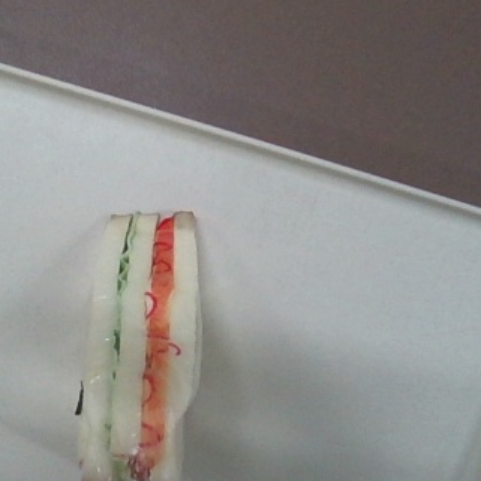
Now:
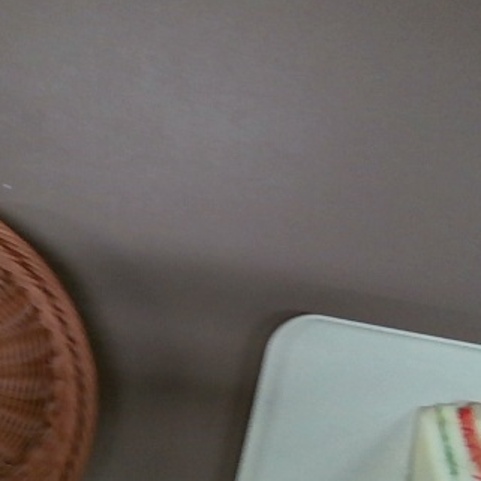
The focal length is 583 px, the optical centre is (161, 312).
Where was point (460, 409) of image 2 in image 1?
[163, 220]
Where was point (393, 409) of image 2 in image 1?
[72, 214]
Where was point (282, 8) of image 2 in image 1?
out of view
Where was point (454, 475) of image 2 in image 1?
[124, 295]
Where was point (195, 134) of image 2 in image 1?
out of view
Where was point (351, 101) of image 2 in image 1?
out of view
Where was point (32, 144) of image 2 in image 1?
out of view
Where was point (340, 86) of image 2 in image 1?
out of view
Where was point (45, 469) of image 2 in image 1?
out of view
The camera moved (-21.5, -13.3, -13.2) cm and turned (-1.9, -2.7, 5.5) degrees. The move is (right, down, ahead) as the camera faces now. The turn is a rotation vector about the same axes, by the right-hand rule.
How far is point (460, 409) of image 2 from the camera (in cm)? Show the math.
Match in image 1: (163, 220)
Lens distortion: small
Corrected for the turn = (163, 220) rotated by (1.9, 2.7, -5.5) degrees = (181, 199)
Shift in x = 181 - 460 = -279 px
Pixels from centre = 181 - 161 = 20 px
Depth = (focal length * move right - pixels from centre * move ahead) / shift = (583 * (-21.5) - 20 * (-13.2)) / (-279) = (-12534.5 - (-264)) / (-279) = -12270.5 / (-279) = 44.0 cm
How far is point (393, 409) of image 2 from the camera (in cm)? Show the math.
Match in image 1: (72, 214)
Lens distortion: small
Corrected for the turn = (72, 214) rotated by (1.9, 2.7, -5.5) degrees = (90, 202)
Shift in x = 90 - 393 = -303 px
Pixels from centre = 90 - 161 = -71 px
Depth = (focal length * move right - pixels from centre * move ahead) / shift = (583 * (-21.5) - (-71) * (-13.2)) / (-303) = (-12534.5 - 937.2) / (-303) = -13471.7 / (-303) = 44.5 cm
